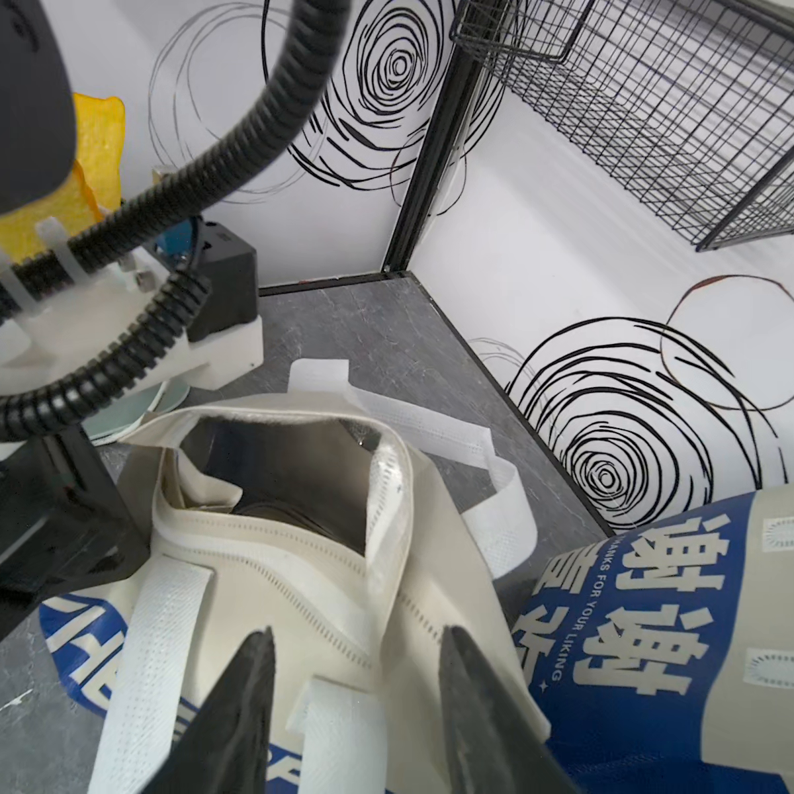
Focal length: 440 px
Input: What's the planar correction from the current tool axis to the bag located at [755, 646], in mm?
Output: right by 196 millimetres; down by 113 millimetres
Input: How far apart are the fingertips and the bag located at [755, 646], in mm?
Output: 241 millimetres
